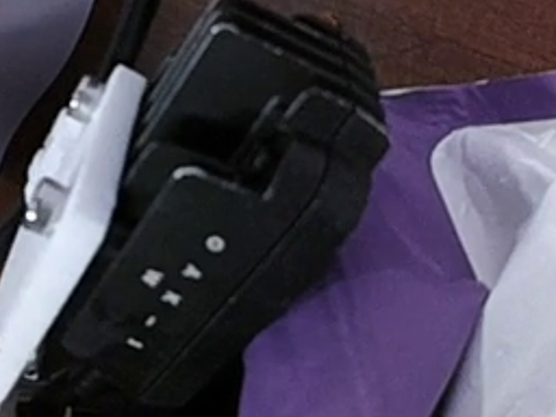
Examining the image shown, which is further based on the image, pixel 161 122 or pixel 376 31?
pixel 376 31

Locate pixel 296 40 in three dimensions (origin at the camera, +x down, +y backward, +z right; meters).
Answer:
(-0.020, -0.085, 0.002)

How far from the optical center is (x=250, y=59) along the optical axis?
7.9cm

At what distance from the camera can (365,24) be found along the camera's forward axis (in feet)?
0.824

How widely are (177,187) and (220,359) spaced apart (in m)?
0.029

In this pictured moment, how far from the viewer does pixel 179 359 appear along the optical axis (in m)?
0.093

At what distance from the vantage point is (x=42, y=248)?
82mm

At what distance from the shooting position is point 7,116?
27.5 centimetres

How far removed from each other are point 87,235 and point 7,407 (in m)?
0.039

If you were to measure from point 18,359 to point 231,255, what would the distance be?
0.031 meters

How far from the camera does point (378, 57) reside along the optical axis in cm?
25.0

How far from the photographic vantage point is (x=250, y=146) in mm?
79

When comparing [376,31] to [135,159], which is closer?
[135,159]

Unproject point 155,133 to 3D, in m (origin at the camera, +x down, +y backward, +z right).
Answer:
(-0.008, -0.080, -0.014)

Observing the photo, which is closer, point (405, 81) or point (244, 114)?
point (244, 114)

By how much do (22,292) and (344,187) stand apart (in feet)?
0.130

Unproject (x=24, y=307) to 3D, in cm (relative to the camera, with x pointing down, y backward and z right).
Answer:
(1.2, -8.4, -3.0)

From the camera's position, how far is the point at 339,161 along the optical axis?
0.078 metres

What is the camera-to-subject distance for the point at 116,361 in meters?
0.094

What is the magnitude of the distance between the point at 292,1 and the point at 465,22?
0.062m

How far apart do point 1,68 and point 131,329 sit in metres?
0.198
